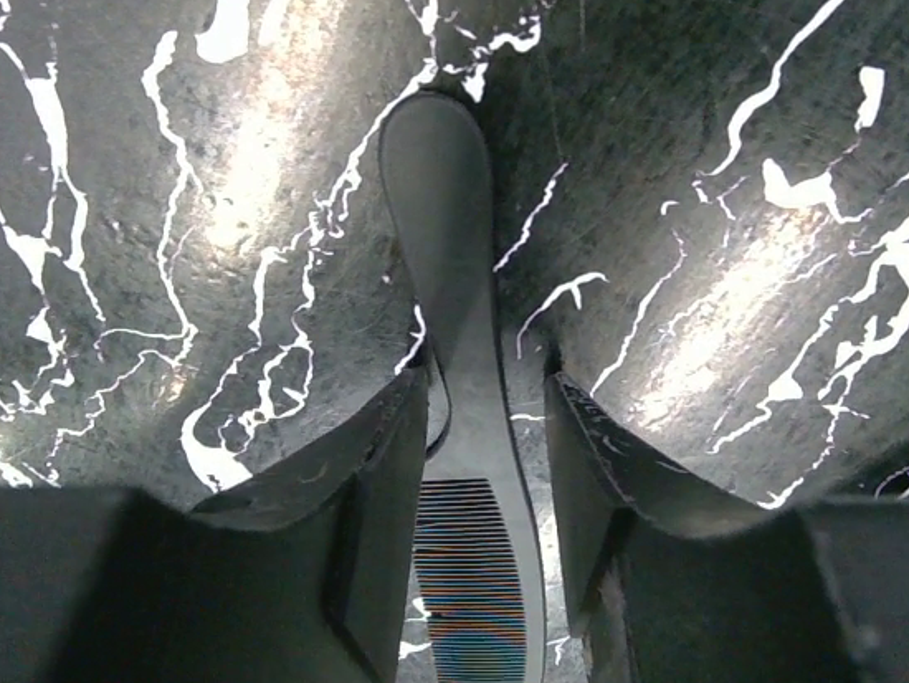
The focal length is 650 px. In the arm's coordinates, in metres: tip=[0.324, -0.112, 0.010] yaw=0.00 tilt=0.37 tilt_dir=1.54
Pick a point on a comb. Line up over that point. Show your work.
Comb: pixel (478, 563)
Spot straight below the gripper: (485, 378)
Error right in the picture ≈ -0.002 m
Error up in the picture ≈ -0.064 m
Picture right, in the arm's axes = (cos(yaw), sin(yaw)) = (cos(0.00), sin(0.00)) = (1.000, 0.000)
Picture up, in the arm's axes = (-sin(yaw), cos(yaw)) = (0.000, 1.000)
Move = error right × picture right + error up × picture up = -0.002 × (1.000, 0.000) + (-0.064) × (0.000, 1.000) = (-0.002, -0.064) m
New position = tip + move = (0.324, -0.112) + (-0.002, -0.064) = (0.322, -0.176) m
Length of the move = √((-0.002)² + (-0.064)²) = 0.064 m
Lined up already (within 0.02 m)? 0.064 ≥ 0.02, so no
